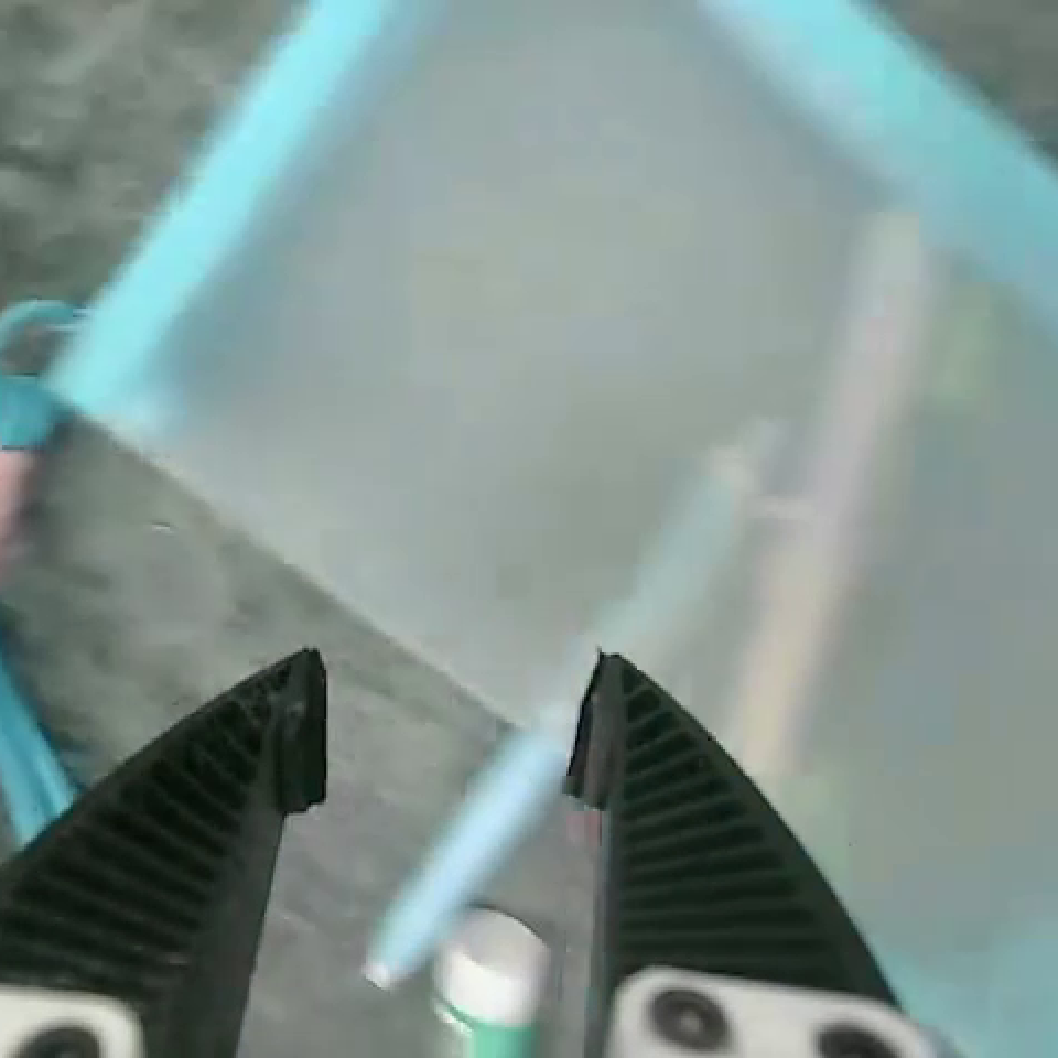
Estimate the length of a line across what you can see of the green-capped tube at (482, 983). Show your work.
Actual size ~ 2.5 cm
Edge pixels: (434, 974), (542, 996)
Size in the image = sqrt((542 - 434)**2 + (996 - 974)**2) = 110 px
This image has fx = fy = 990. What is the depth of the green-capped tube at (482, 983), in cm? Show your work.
Distance from the camera = focal length * actual size / size in the image = 990 * 2.5 / 110 = 22.5 cm
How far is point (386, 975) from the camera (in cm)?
22.3
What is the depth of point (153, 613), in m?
0.201
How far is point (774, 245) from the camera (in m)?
0.186
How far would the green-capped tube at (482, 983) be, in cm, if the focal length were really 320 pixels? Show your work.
Distance from the camera = focal length * actual size / size in the image = 320 * 2.5 / 110 = 7.3 cm
